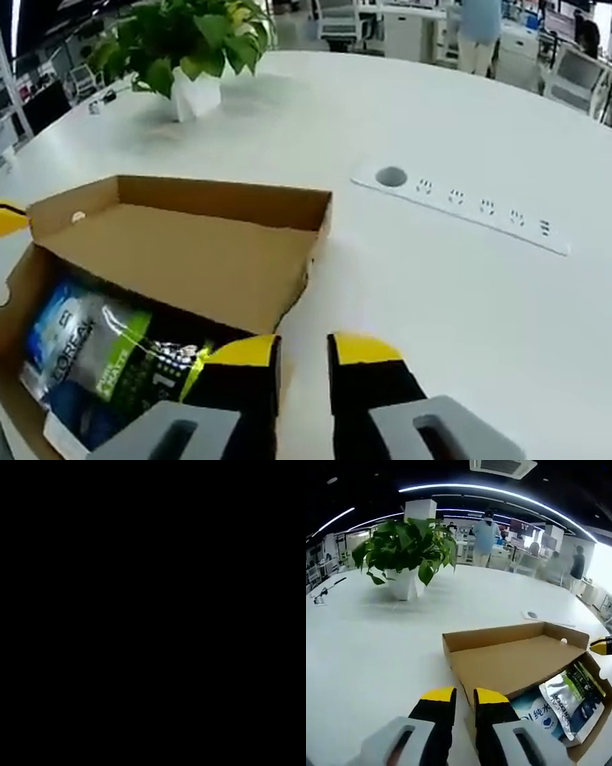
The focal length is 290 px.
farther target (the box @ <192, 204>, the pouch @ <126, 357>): the box
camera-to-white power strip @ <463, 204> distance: 29.8 cm
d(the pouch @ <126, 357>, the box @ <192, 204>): 19.4 cm
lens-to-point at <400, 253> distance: 26.7 cm
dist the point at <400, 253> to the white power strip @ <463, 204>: 11.1 cm
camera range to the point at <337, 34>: 250.6 cm
